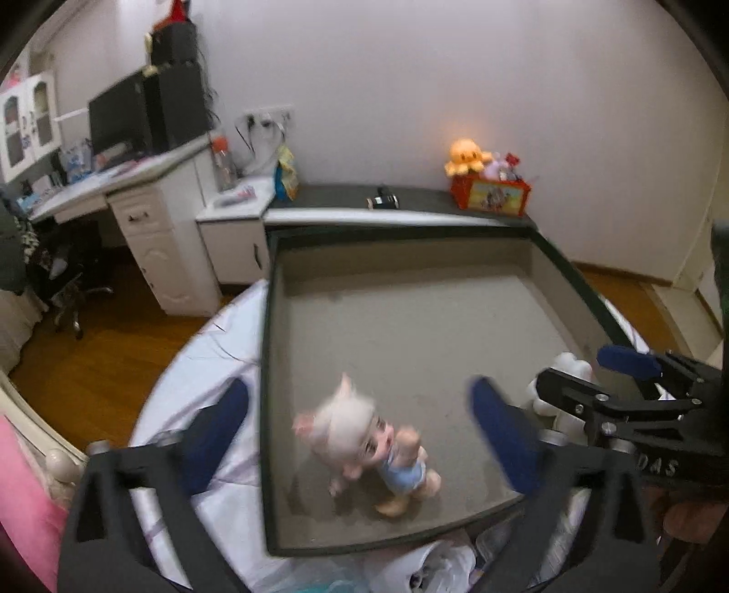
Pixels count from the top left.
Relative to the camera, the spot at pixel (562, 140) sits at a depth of 96.5 cm.
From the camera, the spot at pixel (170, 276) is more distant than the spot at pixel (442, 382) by 80.7 cm.
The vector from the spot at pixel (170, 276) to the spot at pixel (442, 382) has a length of 119.0 cm.
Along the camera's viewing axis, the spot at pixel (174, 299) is 109.9 cm out.
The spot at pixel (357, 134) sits 109.4 cm from the camera.
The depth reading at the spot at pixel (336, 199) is 112.5 cm.
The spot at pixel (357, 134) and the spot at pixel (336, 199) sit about 32.3 cm from each other.
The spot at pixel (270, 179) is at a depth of 119.6 cm.
